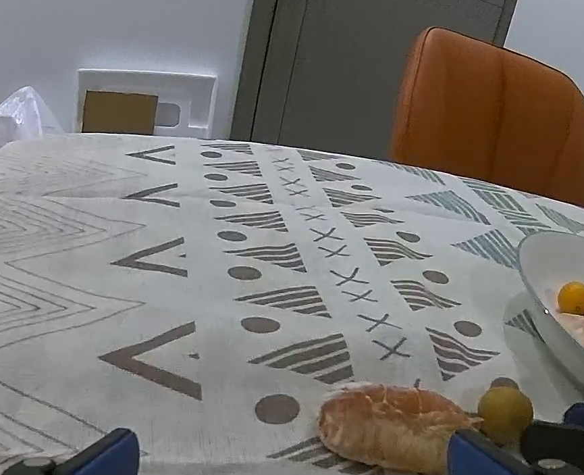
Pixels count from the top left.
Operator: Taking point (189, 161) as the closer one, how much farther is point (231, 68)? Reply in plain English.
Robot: From the camera, point (231, 68) is more distant than point (189, 161) by 46.1 inches.
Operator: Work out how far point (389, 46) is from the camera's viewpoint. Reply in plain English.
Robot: In this image, the depth of point (389, 46) is roughly 63.6 inches.
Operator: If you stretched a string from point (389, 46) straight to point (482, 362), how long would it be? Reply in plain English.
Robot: In the real scene, point (389, 46) and point (482, 362) are separated by 61.5 inches, point to point.
